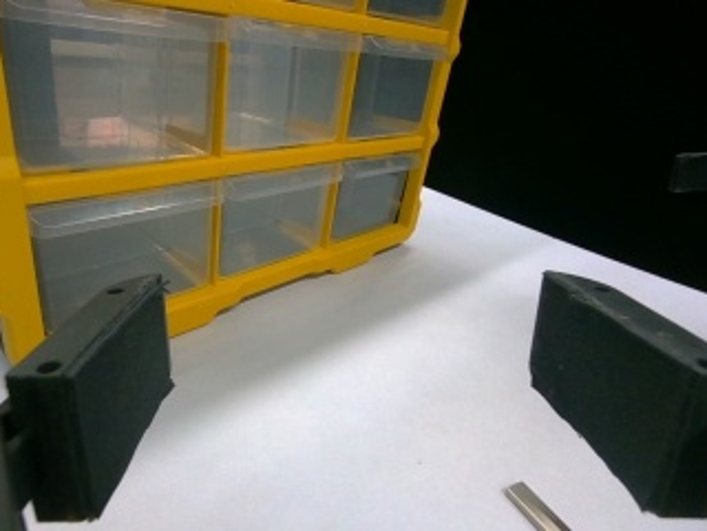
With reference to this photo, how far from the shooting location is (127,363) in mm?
72

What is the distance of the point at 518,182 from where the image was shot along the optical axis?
113.0 centimetres

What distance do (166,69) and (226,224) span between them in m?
0.112

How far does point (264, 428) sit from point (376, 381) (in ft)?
0.285

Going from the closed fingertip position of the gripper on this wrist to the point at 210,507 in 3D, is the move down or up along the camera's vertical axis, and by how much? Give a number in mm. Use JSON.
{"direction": "down", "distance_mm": 107}

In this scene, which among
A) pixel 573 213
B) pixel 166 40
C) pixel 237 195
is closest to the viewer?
pixel 166 40

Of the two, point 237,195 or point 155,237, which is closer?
point 155,237

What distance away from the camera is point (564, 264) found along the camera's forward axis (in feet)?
1.839

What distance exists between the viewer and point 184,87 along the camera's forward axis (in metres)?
0.270

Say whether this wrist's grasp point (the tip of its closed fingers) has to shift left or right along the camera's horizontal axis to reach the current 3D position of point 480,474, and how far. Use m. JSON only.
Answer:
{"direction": "right", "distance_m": 0.069}

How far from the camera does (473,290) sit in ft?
1.527

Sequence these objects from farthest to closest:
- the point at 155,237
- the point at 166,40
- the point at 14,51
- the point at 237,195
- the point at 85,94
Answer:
the point at 237,195 → the point at 155,237 → the point at 166,40 → the point at 85,94 → the point at 14,51

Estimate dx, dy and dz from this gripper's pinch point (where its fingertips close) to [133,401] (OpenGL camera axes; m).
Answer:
(-0.036, -0.014, 0.039)

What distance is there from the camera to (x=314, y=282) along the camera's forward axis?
1.397 ft

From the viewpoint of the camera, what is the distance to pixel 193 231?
313mm

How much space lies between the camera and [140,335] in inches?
3.05

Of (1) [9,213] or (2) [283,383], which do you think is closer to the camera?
(1) [9,213]

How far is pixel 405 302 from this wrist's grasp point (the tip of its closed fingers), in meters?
0.314

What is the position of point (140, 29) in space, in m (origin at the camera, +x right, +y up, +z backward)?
(-0.104, 0.115, -0.226)

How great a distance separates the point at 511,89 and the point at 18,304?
1.100 m

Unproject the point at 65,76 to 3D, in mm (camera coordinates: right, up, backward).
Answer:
(-139, 91, -219)

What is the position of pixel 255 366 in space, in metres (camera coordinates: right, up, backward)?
(-0.065, -0.067, -0.313)

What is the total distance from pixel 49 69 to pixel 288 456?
0.742 ft

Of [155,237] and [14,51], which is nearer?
[14,51]

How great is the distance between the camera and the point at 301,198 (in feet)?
1.266

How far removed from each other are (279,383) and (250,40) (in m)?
0.211

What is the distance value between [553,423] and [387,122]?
27.6cm
